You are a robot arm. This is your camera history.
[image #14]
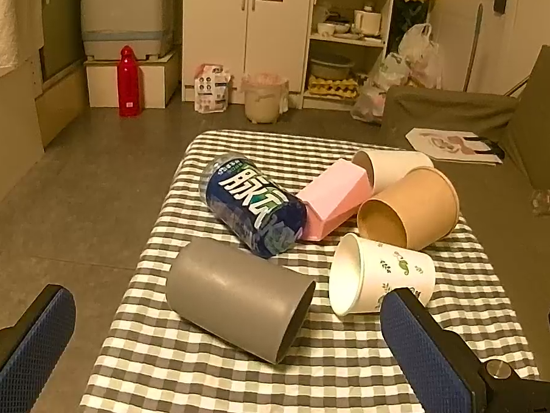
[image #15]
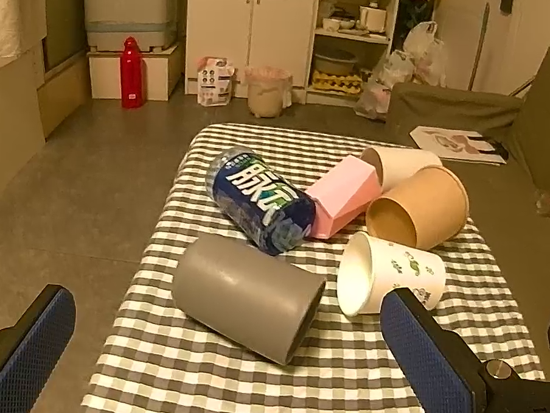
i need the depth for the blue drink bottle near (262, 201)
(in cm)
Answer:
~33.9 cm
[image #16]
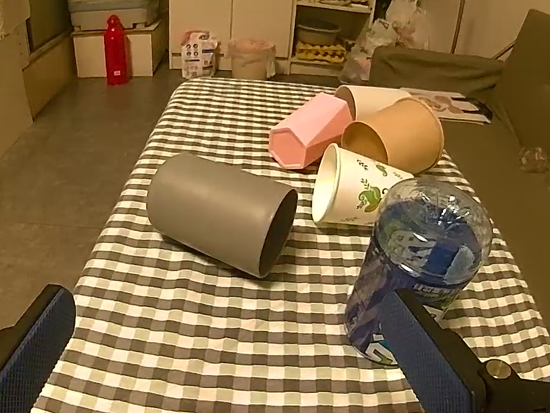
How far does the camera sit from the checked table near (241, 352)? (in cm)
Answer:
~22.5 cm
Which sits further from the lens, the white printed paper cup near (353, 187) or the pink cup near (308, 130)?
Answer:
the pink cup
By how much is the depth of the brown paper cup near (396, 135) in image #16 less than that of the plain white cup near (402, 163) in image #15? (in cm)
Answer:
7.0 cm
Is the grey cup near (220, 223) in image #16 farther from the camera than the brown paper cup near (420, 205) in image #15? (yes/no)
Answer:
no
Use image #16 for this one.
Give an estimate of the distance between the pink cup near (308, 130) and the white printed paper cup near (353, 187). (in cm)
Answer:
~11.1 cm
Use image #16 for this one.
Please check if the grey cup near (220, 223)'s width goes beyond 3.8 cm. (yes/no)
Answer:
yes
